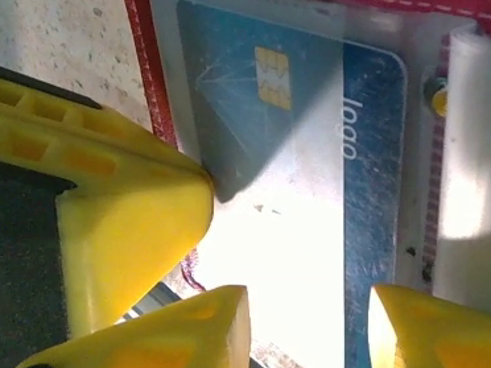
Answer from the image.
If y increases upward from the bottom of the image, is the y of the blue credit card at pixel [273, 147] minus the y of the gold chip at pixel [269, 78] positive or negative? Negative
After a quarter turn clockwise of the image, which of the blue credit card at pixel [273, 147] or the gold chip at pixel [269, 78] lies closer to the left edge? The blue credit card
